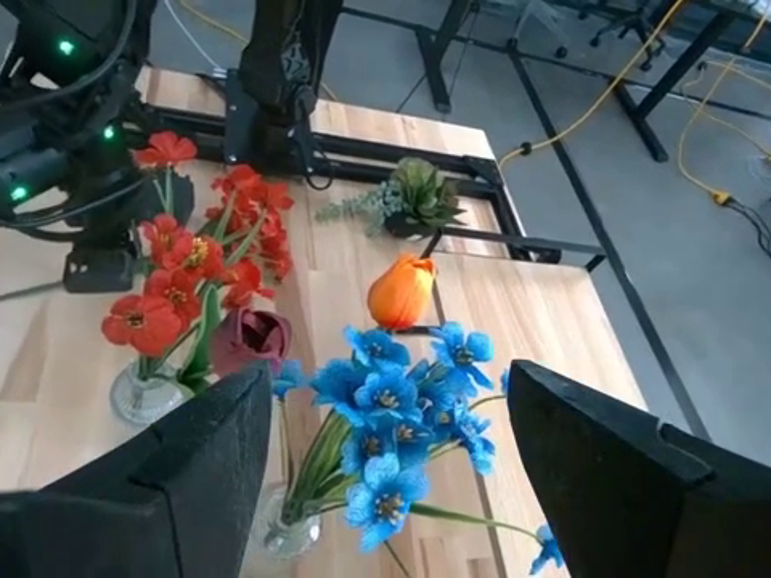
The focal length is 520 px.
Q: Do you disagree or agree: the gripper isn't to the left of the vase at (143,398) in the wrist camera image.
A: agree
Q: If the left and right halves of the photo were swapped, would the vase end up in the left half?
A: no
